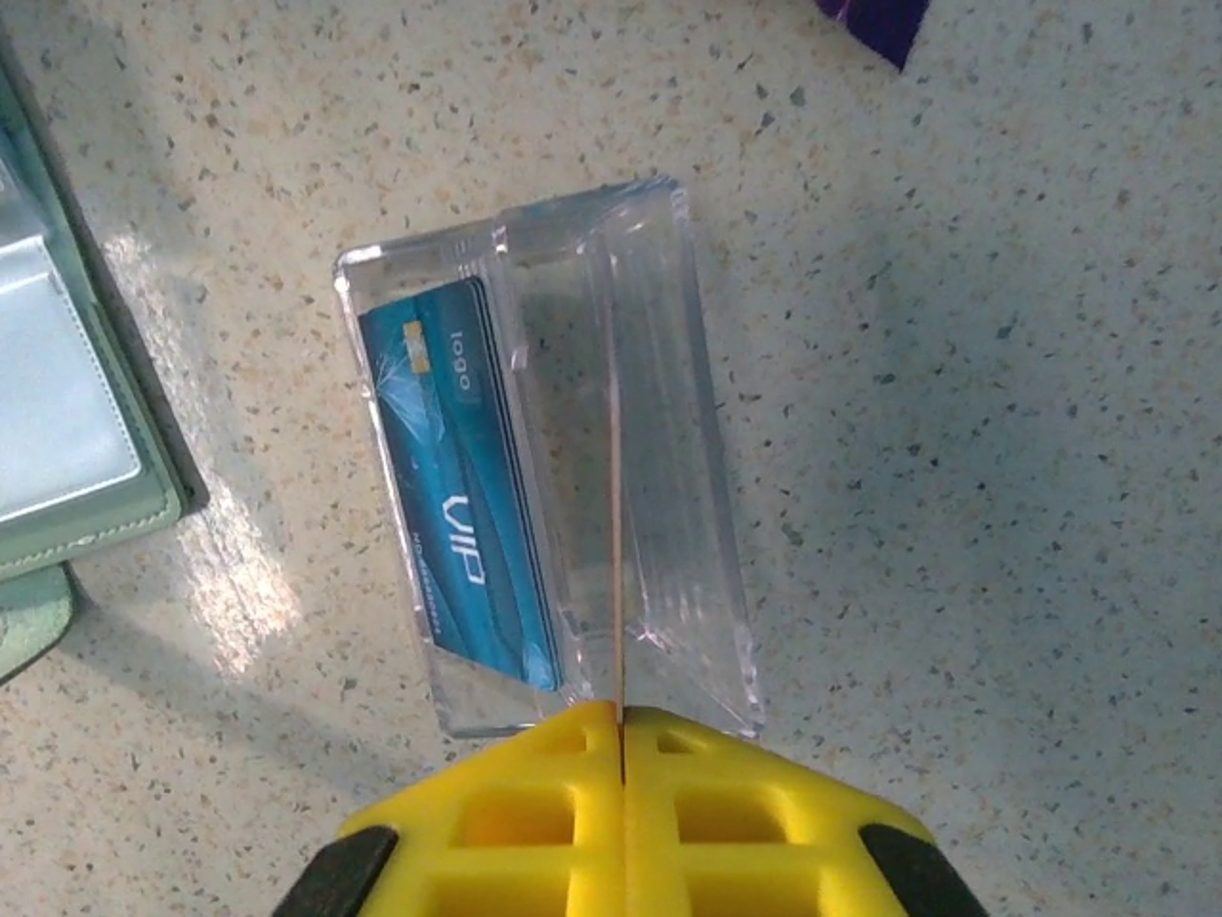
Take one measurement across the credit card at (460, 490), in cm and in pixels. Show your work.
Real size: about 8.5 cm
Endpoints: (419, 294), (499, 672)
Apparent size = sqrt((499 - 419)^2 + (672 - 294)^2) = 386 px
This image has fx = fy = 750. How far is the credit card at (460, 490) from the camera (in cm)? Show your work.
Distance = focal length * real size / apparent size = 750 * 8.5 / 386 = 16.5 cm
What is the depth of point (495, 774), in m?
0.072
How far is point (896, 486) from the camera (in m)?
0.196
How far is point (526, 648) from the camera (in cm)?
15.9
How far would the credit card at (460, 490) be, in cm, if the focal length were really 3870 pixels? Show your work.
Distance = focal length * real size / apparent size = 3870 * 8.5 / 386 = 85.2 cm
